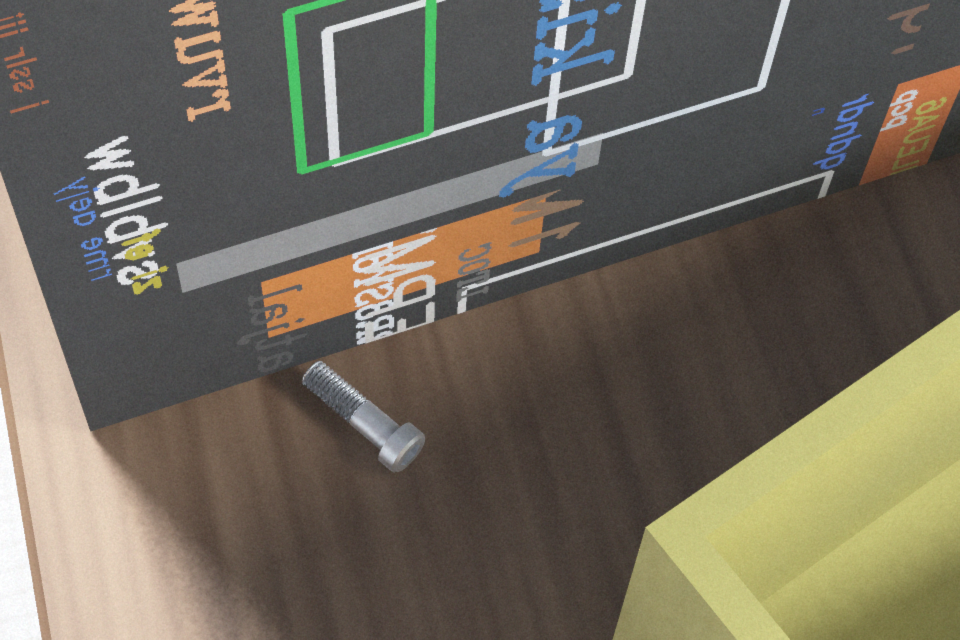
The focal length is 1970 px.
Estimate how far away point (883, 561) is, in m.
0.366
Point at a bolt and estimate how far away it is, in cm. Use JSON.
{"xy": [366, 417], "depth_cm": 37.1}
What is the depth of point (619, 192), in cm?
37.0
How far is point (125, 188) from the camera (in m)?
0.308
